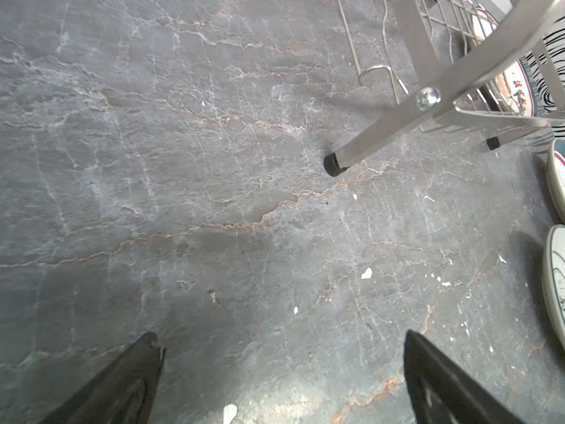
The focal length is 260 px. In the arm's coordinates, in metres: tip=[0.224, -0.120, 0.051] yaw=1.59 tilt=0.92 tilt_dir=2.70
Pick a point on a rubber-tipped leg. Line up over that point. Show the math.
Rubber-tipped leg: at (334, 169)
Spot straight below the gripper: (233, 329)
Error right in the image ~ 0.071 m
Error up in the image ~ 0.095 m
Image right, in the arm's axes = (cos(yaw), sin(yaw)) = (cos(1.59), sin(1.59)) = (-0.019, 1.000)
Image up, in the arm's axes = (-sin(yaw), cos(yaw)) = (-1.000, -0.019)
Move = error right * image right + error up * image up = 0.071 * (-0.019, 1.000) + 0.095 * (-1.000, -0.019) = (-0.096, 0.069) m
Target = tip + move = (0.224, -0.120) + (-0.096, 0.069) = (0.128, -0.051) m
Distance to move = sqrt((-0.096)**2 + 0.069**2) = 0.118 m
Already lined up (within 0.02 m)? 0.118 >= 0.02, so no
